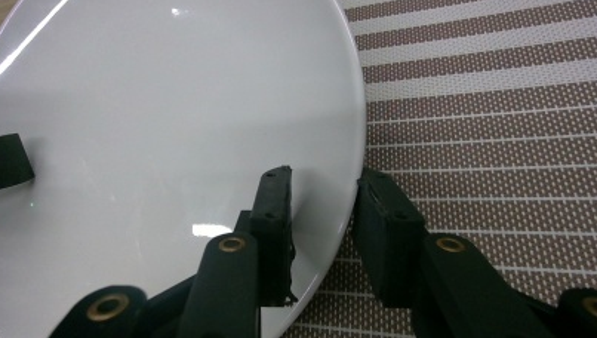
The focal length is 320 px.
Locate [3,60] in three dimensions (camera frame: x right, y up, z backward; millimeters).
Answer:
(-153, 56, -165)

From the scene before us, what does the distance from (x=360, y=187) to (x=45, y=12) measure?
190 mm

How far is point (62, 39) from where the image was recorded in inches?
6.54

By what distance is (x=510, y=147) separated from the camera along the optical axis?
0.13m

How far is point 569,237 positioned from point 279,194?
0.10 metres

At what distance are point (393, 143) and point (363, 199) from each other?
2.76 inches

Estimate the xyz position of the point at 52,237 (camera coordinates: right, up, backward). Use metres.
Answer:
(-0.112, -0.032, -0.145)

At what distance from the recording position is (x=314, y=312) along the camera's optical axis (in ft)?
0.41

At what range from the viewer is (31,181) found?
15.9 centimetres

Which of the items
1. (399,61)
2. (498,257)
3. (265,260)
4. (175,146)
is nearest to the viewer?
(265,260)

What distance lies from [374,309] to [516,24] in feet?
0.48

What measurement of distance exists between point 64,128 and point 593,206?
230mm

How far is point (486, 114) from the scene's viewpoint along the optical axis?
0.454 feet

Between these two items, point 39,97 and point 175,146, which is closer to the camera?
point 175,146

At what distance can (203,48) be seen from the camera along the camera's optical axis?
13.6 cm

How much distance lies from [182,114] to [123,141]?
37mm

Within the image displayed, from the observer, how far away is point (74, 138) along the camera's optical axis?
160mm

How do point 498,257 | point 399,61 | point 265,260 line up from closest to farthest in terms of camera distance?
point 265,260
point 498,257
point 399,61

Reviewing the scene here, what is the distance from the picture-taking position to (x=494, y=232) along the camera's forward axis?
0.391 ft

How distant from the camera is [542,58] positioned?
0.14m

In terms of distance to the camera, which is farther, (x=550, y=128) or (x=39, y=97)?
(x=39, y=97)

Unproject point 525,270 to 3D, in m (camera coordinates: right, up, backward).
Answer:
(0.079, -0.035, -0.111)

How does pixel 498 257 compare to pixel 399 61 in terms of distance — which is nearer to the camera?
pixel 498 257
